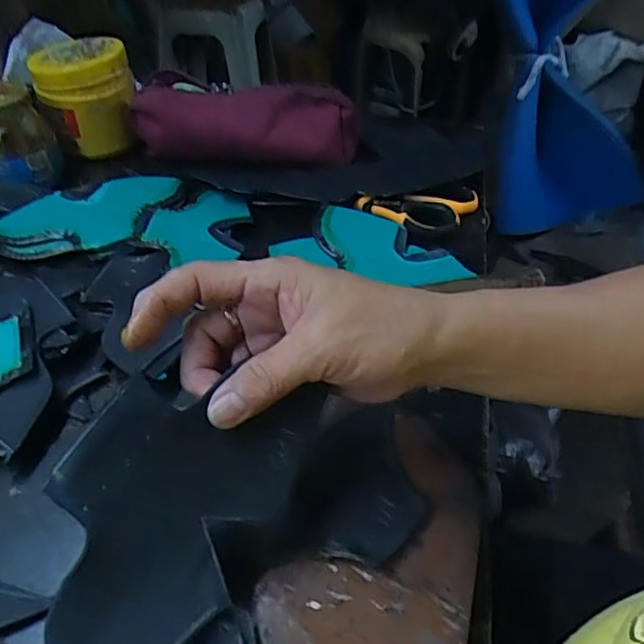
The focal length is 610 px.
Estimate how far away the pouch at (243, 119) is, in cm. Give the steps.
Edge pixels: (132, 123), (357, 125)
Actual span ≈ 22.4 cm
Apparent span = √((357 - 132)² + (125 - 123)²) = 225 px
Distance = focal length × actual span / apparent span = 610 × 22.4 / 225 = 60.7 cm
